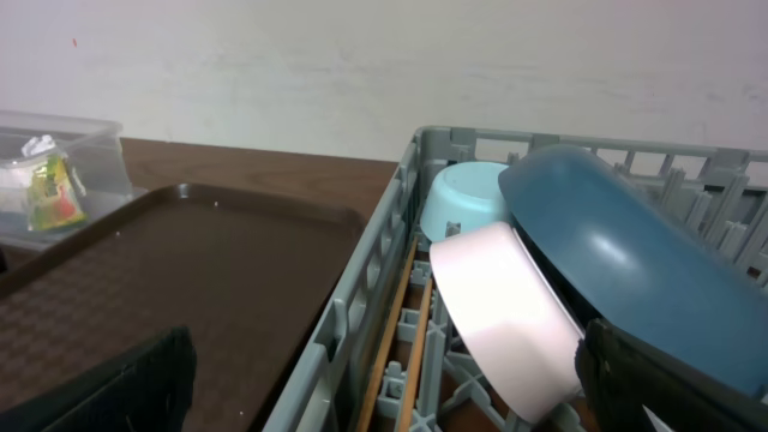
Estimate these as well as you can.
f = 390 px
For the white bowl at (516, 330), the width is five centimetres.
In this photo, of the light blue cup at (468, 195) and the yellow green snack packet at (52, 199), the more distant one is the yellow green snack packet.
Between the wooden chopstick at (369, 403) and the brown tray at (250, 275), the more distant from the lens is the brown tray.
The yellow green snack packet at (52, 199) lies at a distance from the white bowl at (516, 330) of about fifty-one centimetres.
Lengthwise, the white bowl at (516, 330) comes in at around ten centimetres.
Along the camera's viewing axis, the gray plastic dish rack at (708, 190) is forty-three centimetres out.
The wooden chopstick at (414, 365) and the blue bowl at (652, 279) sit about sixteen centimetres from each other.
